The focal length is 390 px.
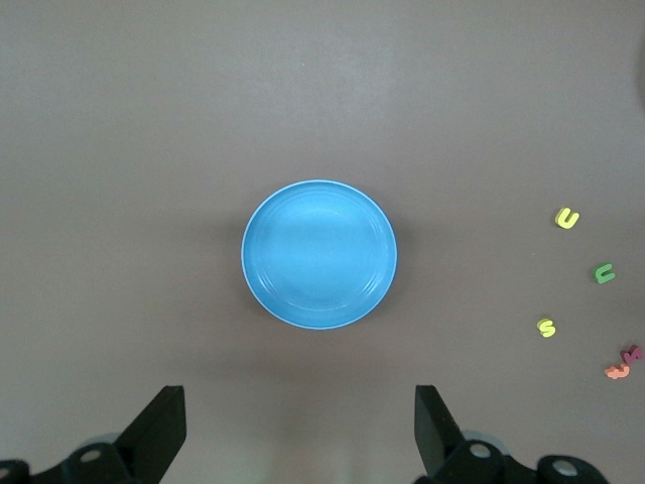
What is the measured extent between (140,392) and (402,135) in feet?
1.693

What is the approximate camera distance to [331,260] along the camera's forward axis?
51.6cm

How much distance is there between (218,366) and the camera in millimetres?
560

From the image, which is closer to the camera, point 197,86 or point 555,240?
point 197,86

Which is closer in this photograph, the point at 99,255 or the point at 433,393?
the point at 433,393

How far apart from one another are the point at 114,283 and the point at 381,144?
1.313 feet

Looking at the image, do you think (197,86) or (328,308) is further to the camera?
(328,308)

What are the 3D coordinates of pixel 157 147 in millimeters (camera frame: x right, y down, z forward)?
(-209, -123, 483)

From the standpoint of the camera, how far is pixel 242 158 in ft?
1.599

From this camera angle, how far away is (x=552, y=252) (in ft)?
1.711

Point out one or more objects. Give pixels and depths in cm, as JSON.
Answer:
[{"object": "blue plate", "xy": [319, 255], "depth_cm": 51.4}]

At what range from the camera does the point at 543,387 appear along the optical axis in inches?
22.59

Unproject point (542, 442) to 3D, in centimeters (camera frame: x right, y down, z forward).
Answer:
(33.6, 30.3, 59.8)

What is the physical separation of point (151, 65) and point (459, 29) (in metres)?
0.364

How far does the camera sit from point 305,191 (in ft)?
1.595

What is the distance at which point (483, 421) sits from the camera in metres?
0.588

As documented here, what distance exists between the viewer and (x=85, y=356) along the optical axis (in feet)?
1.819

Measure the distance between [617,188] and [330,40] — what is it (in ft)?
1.344
